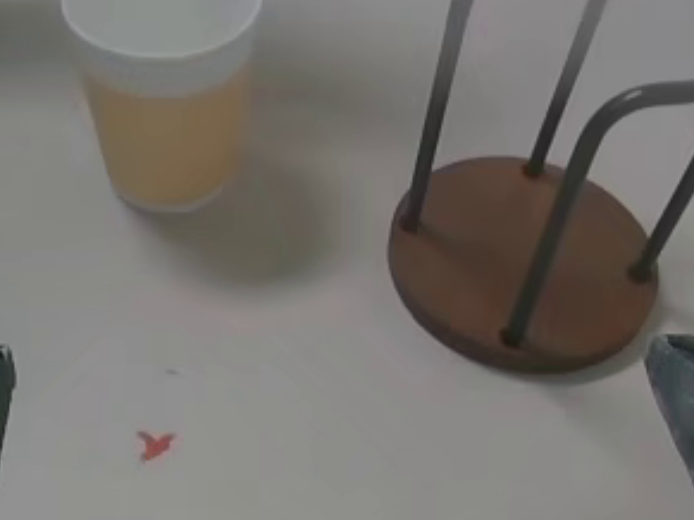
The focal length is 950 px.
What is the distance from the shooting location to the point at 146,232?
36.8 centimetres

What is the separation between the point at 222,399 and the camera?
32.3 cm

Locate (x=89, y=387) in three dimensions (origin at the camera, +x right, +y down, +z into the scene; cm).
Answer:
(-8.9, 4.4, 31.9)

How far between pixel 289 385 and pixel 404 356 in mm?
44

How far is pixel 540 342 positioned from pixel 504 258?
0.134ft

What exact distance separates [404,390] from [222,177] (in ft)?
0.380

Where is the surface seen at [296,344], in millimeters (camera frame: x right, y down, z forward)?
(-19, 31, 343)

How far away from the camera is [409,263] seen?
0.365m

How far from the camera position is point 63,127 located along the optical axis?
1.315 feet

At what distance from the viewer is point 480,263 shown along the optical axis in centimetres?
36.9

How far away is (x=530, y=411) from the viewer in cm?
34.0

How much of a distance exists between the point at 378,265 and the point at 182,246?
0.077 m

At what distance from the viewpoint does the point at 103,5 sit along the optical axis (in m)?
0.349

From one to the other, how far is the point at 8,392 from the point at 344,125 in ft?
1.093

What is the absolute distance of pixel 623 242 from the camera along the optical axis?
1.265ft

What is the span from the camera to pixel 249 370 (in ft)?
1.094

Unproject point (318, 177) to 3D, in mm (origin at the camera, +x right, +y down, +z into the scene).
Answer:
(-13, -34, 398)
